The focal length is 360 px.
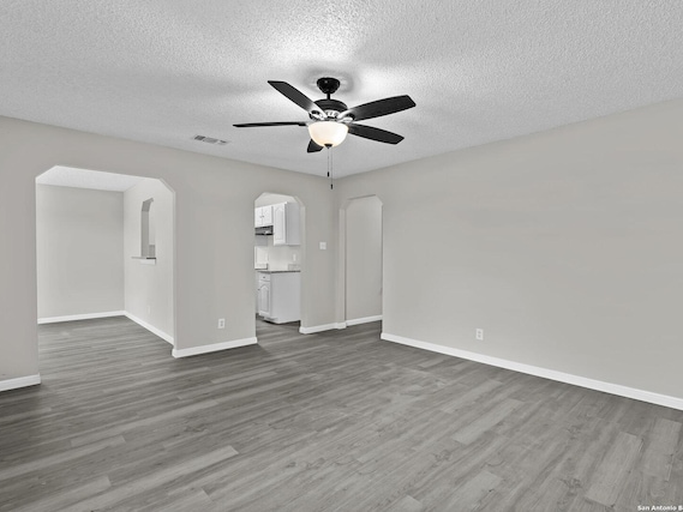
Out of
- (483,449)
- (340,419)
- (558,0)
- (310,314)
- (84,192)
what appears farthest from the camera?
(84,192)

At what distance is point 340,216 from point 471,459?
14.2ft

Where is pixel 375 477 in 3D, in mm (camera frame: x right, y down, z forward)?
(193, 1256, 2025)

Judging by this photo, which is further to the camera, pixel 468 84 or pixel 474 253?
pixel 474 253

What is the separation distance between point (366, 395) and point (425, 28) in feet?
9.20

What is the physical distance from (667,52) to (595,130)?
1107 mm

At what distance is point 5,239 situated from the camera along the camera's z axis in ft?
11.2

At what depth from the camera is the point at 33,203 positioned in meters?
3.53

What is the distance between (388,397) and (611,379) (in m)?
2.01

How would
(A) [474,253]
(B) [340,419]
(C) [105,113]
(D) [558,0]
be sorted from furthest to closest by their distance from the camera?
(A) [474,253], (C) [105,113], (B) [340,419], (D) [558,0]

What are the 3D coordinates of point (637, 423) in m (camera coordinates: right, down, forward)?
(2.19, 1.24, 2.55)

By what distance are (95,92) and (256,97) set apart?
4.03 feet

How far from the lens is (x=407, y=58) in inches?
90.4

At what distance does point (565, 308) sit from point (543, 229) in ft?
2.66

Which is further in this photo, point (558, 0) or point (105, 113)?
point (105, 113)

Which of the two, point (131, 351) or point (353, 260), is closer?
point (131, 351)

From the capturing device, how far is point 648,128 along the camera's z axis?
9.52 feet

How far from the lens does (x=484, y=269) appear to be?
159 inches

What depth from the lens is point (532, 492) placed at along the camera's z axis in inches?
73.6

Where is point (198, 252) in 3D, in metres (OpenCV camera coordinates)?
(-1.78, -0.04, 4.58)

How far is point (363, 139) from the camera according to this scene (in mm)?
3886

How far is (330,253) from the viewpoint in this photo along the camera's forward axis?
601cm

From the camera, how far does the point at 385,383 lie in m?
3.49
